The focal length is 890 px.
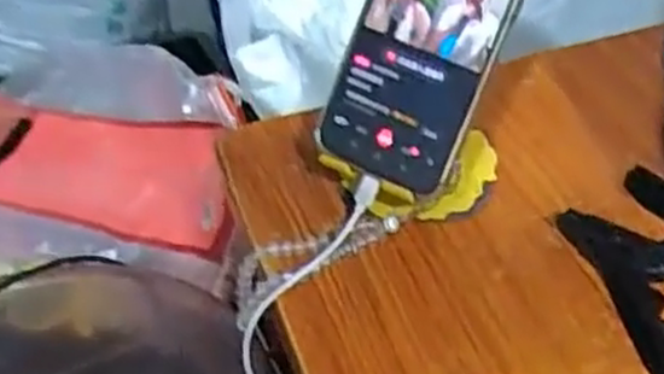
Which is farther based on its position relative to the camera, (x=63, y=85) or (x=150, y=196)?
(x=63, y=85)

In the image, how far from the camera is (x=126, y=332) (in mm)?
820

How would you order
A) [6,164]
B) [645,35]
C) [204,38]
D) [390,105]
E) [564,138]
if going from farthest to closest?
1. [204,38]
2. [6,164]
3. [645,35]
4. [564,138]
5. [390,105]

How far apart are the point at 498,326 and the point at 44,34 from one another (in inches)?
35.63

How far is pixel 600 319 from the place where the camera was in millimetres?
426

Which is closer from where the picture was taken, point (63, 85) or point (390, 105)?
point (390, 105)

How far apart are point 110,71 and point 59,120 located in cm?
8.0

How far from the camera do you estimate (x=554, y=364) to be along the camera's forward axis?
1.365 feet

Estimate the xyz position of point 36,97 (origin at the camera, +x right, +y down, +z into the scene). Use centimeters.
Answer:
(-33.2, -10.4, 106.9)

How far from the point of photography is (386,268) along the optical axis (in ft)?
1.544

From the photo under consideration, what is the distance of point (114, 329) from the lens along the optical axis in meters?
0.843

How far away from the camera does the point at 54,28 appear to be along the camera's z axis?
1.174 m

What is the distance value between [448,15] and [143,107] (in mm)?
583

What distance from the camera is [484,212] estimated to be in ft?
1.641

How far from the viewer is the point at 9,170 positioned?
3.301 ft

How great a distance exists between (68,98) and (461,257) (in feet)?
2.309

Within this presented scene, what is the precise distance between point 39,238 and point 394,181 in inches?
22.22

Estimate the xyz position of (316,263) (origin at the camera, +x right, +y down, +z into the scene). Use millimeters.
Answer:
(-7, 40, 473)

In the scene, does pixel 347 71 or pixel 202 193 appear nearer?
pixel 347 71

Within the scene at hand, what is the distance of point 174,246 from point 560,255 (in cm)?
51.1

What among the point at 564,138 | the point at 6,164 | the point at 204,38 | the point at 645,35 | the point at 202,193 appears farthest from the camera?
the point at 204,38

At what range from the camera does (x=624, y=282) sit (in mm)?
454

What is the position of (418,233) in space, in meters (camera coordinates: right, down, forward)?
(0.047, 0.025, 0.486)
